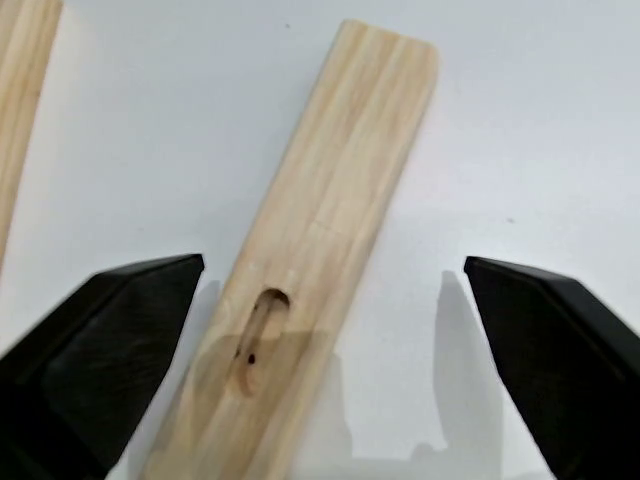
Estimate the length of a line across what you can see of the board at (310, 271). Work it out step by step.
Real size ≈ 3.9 cm
Edges: (244, 244), (354, 289)
Apparent size = √((354 − 244)² + (289 − 244)²) = 119 px
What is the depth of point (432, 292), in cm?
11.0
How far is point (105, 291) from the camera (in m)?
0.06
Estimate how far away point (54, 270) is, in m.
0.13
